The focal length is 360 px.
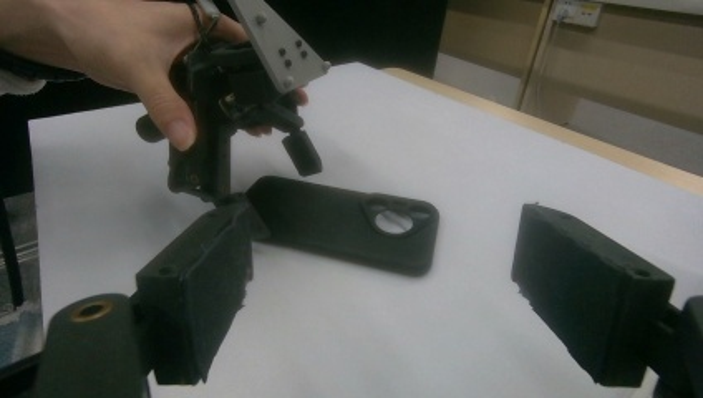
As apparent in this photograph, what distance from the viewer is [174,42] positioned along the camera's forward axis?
0.238 m

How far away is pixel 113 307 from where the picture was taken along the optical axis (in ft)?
0.204

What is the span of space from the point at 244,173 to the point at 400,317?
8.34 inches

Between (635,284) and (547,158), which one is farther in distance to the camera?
(547,158)

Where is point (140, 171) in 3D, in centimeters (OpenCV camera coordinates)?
(-20.7, -2.7, 35.1)

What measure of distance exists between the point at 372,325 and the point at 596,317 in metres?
0.159

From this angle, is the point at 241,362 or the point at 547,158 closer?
the point at 241,362

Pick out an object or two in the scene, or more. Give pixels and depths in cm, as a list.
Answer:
- case (347,221): 28.5 cm

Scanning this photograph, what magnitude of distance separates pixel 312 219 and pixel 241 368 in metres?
0.123

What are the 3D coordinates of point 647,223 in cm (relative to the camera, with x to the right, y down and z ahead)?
(25.2, 2.0, 30.4)

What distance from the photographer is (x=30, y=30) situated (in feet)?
0.732

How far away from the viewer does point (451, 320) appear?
221mm

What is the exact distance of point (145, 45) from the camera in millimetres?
226

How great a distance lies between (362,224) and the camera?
0.925 ft

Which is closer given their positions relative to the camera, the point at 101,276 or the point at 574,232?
the point at 574,232

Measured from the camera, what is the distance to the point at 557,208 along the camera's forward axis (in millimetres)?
319

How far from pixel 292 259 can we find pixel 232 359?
8.0cm

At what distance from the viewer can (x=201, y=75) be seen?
22.4cm
